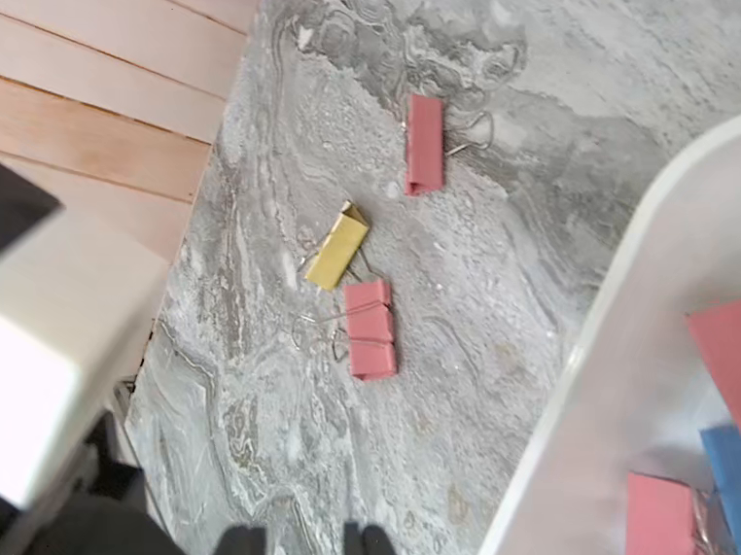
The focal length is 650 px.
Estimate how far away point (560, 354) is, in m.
0.294
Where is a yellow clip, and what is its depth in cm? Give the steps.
Location: (349, 228)
Edges: (317, 285), (359, 212)
Apparent span = sqrt((359 - 317)^2 + (285 - 212)^2) = 84 px
Actual span: about 5.4 cm
Distance from the camera = focal length * actual span / apparent span = 650 * 5.4 / 84 = 41.8 cm
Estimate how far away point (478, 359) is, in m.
0.328
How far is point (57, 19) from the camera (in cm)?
59.0
